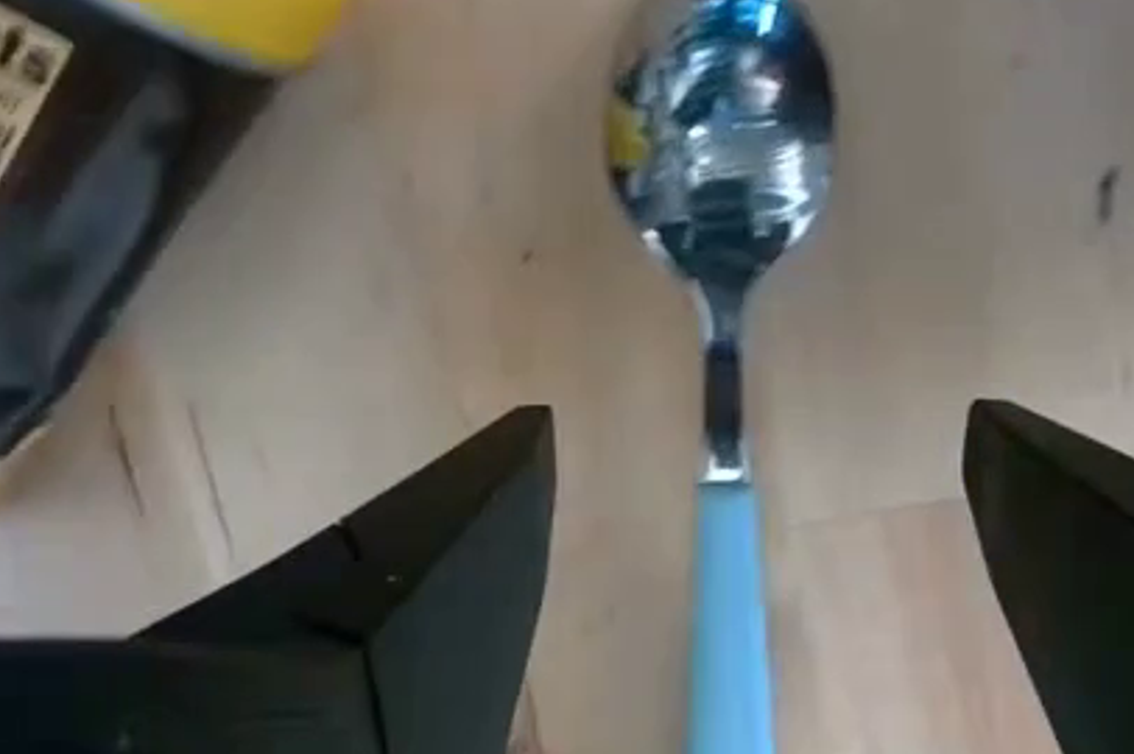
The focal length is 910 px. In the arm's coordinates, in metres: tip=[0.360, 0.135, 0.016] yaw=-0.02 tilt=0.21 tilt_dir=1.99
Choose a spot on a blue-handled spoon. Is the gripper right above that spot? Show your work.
Blue-handled spoon: pixel (724, 222)
Where the gripper would land: (780, 399)
Offset right in the image ~ -0.007 m
Offset up in the image ~ 0.027 m
Image right, in the arm's axes = (cos(yaw), sin(yaw)) = (cos(-0.02), sin(-0.02)) = (1.000, -0.020)
Image up, in the arm's axes = (-sin(yaw), cos(yaw)) = (0.020, 1.000)
Move = offset right * image right + offset up * image up = -0.007 * (1.000, -0.020) + 0.027 * (0.020, 1.000) = (-0.006, 0.027) m
Target = tip + move = (0.360, 0.135) + (-0.006, 0.027) = (0.354, 0.162) m
Length of the move = sqrt((-0.006)**2 + 0.027**2) = 0.028 m
Lined up (within 0.02 m)? 0.028 >= 0.02, so no
